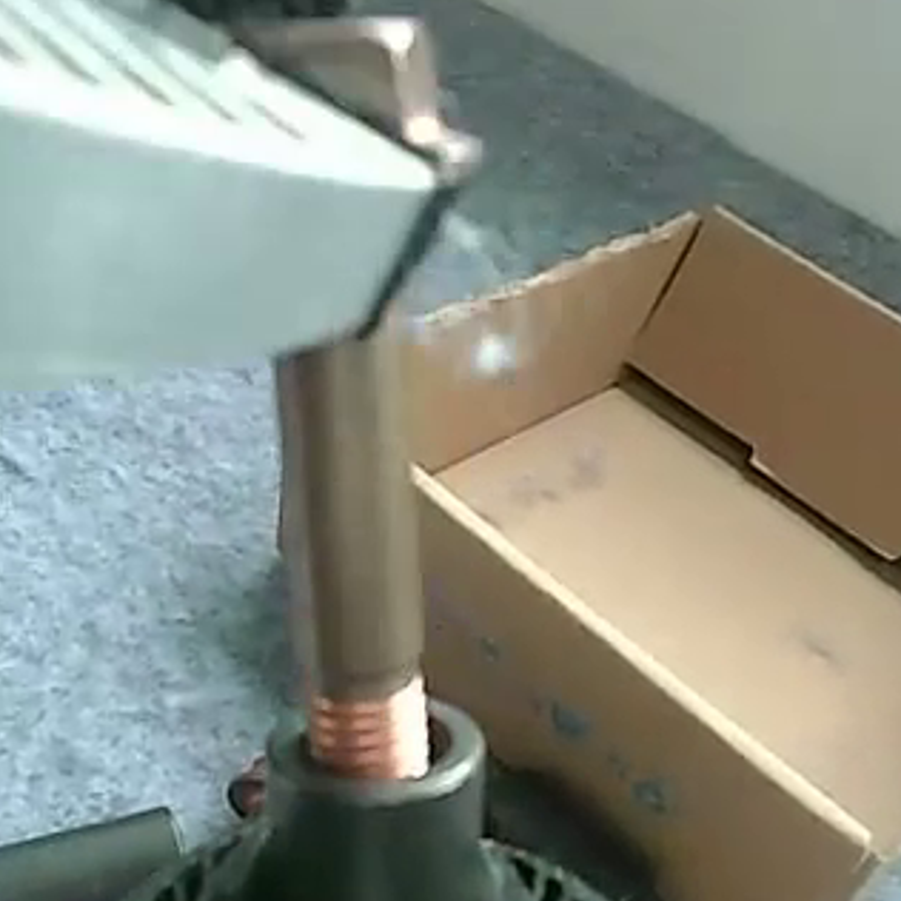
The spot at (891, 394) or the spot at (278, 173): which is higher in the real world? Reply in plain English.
It's the spot at (278, 173).
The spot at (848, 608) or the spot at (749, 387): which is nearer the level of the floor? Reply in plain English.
The spot at (848, 608) is lower.
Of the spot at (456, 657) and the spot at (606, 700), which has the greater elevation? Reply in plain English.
The spot at (606, 700) is higher.
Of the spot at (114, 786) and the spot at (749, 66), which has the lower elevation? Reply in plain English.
The spot at (114, 786) is lower.
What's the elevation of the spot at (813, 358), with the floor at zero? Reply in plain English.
Its height is 35 mm.
